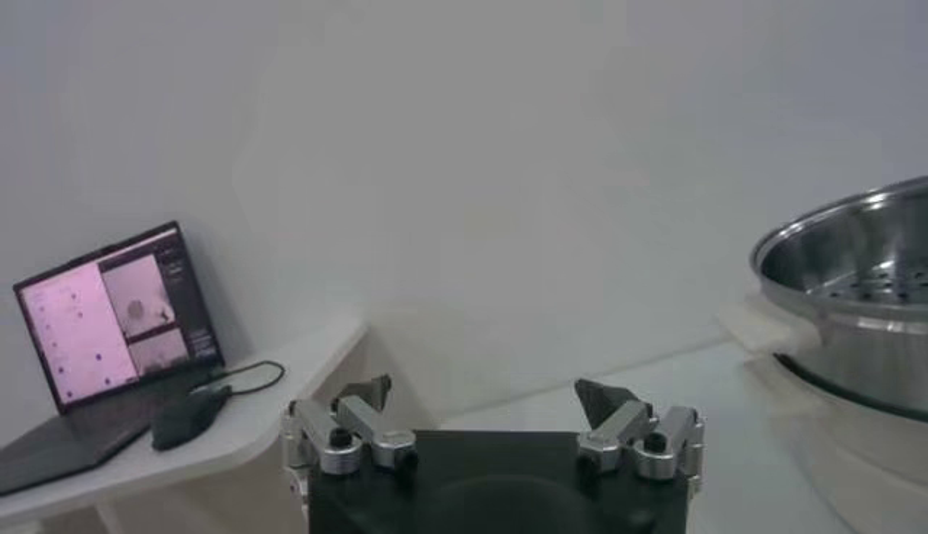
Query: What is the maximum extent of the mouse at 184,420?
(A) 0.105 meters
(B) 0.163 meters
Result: A
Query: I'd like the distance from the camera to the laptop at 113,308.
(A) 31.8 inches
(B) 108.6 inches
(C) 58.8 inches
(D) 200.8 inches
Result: A
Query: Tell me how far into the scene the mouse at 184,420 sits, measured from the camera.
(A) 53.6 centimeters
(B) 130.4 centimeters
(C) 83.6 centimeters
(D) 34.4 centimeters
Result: A
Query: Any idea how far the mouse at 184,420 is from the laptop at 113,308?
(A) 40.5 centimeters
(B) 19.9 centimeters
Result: A
